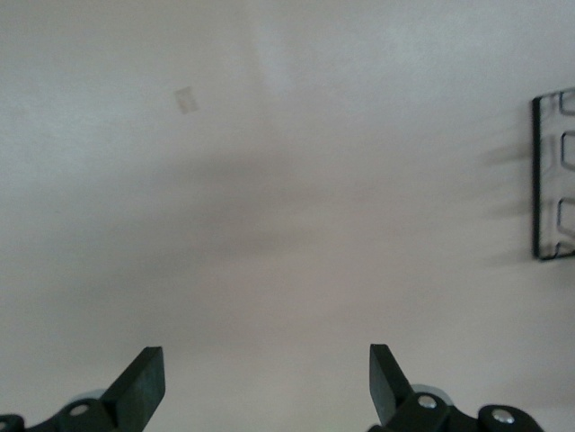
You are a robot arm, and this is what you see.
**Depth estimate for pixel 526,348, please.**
~545 millimeters

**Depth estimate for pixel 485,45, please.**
~416 millimeters

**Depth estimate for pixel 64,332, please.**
~566 millimeters

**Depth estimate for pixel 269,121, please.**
~452 millimeters

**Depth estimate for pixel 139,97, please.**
~448 millimeters

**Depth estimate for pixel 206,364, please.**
~576 millimeters

